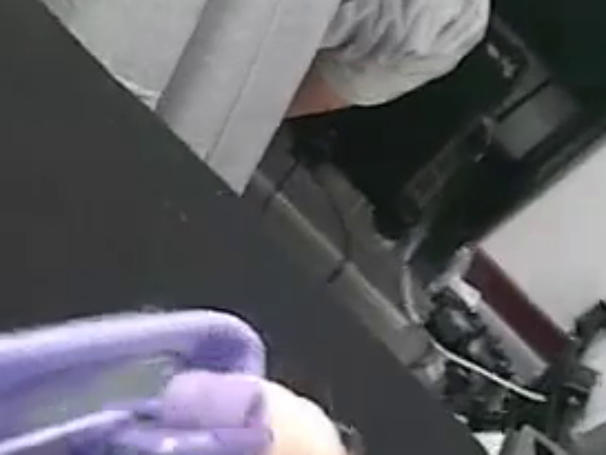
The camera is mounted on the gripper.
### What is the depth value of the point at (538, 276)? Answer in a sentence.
Relative to the camera, the point at (538, 276) sits at a depth of 1.75m.

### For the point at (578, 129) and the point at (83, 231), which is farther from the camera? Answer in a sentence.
Of the point at (578, 129) and the point at (83, 231), the one farther from the camera is the point at (578, 129).

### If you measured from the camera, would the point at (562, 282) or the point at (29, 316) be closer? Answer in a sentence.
Comparing the point at (562, 282) with the point at (29, 316), the nearer to the camera is the point at (29, 316).

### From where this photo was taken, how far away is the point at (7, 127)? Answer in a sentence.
Looking through the camera, the point at (7, 127) is about 0.40m away.

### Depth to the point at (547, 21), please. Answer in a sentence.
The range from the camera to the point at (547, 21) is 1.52m.

